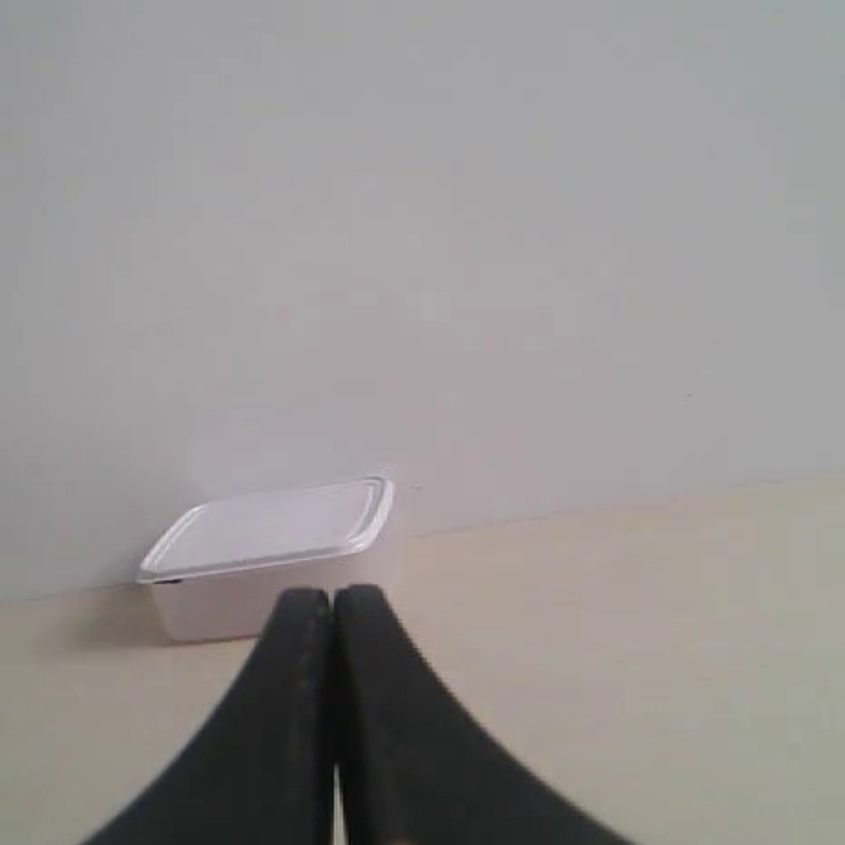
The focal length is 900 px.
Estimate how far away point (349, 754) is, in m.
0.096
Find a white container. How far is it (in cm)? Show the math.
Position in the image: (219, 570)
Endpoints: (148, 585), (388, 537)
Apparent size = sqrt((388 - 148)^2 + (585 - 537)^2) = 245 px
Actual size: about 18.7 cm
Distance = focal length * actual size / apparent size = 900 * 18.7 / 245 = 68.7 cm
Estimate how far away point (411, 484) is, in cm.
76.4
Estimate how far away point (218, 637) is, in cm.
69.1
